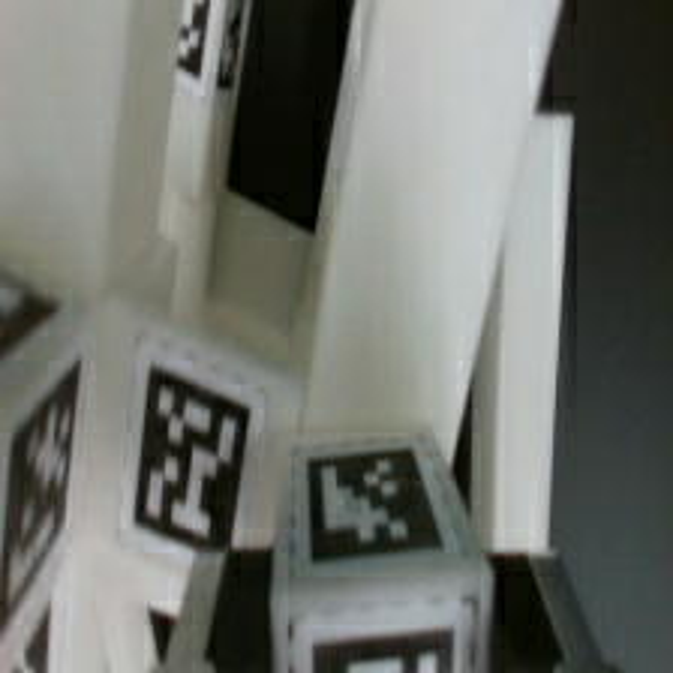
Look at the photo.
Q1. I'm wondering whether the square tag seen at [196, 428] is less wide than 10 mm.
A. No B. Yes
A1. A

